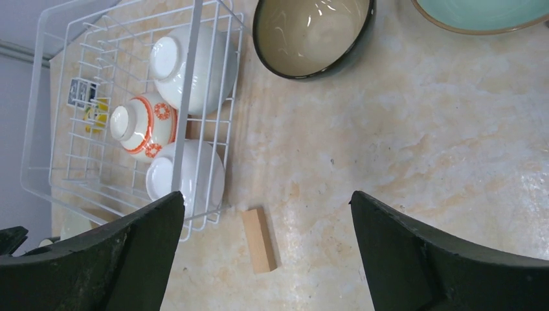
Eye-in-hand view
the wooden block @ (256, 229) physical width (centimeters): 3
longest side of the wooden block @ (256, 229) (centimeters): 7
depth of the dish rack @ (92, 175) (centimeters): 58
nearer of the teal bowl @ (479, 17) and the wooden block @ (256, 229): teal bowl
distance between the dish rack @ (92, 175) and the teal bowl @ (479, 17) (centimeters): 68
